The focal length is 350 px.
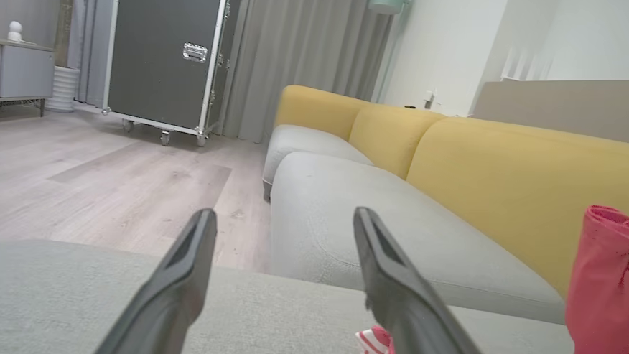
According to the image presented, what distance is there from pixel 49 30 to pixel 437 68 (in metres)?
3.062

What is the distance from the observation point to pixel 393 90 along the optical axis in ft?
10.295

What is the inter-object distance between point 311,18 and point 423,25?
115.3 cm

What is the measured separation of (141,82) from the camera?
235.7cm

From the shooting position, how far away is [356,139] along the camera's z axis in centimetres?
263.9

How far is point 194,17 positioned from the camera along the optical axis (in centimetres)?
231.0

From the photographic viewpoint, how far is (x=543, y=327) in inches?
19.74

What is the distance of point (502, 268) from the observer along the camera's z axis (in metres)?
0.749

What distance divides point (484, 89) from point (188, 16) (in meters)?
1.862

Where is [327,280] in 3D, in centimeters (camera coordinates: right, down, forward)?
(2.3, 18.4, 62.0)

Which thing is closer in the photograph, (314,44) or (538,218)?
(538,218)

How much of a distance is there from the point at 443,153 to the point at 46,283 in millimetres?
1421

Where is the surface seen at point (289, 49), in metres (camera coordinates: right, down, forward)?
(-0.252, -1.260, 3.518)

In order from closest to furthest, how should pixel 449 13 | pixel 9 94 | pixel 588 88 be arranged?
pixel 588 88
pixel 9 94
pixel 449 13

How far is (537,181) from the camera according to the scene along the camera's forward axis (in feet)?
3.154

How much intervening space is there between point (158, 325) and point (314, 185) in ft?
3.193

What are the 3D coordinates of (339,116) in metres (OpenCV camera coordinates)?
(0.195, -0.478, 2.840)

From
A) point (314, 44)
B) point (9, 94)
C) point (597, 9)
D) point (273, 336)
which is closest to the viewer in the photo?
point (273, 336)

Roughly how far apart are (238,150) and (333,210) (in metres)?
2.300

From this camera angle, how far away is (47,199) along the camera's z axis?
3.987 ft

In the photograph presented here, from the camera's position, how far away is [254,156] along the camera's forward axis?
2941 mm

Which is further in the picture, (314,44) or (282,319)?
(314,44)

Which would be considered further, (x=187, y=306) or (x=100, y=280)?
(x=100, y=280)
